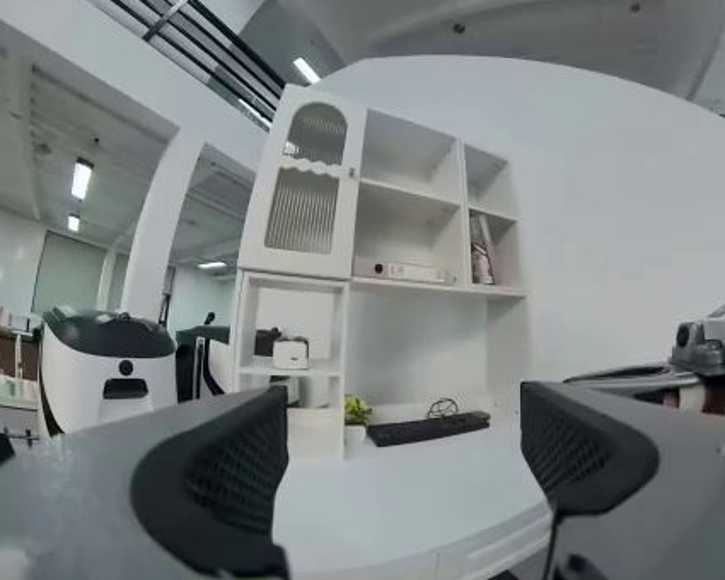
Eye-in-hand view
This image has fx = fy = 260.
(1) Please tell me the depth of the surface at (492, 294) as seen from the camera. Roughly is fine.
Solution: About 86cm from the camera.
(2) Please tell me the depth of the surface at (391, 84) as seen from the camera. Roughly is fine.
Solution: About 174cm from the camera.
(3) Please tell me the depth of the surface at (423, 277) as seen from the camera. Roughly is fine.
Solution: About 78cm from the camera.
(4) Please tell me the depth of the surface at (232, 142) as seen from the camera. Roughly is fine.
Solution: About 184cm from the camera.
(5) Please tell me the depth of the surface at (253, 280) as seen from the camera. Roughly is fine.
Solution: About 69cm from the camera.
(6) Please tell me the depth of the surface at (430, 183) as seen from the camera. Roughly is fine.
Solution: About 109cm from the camera.
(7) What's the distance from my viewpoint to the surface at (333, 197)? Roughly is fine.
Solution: 72cm from the camera.
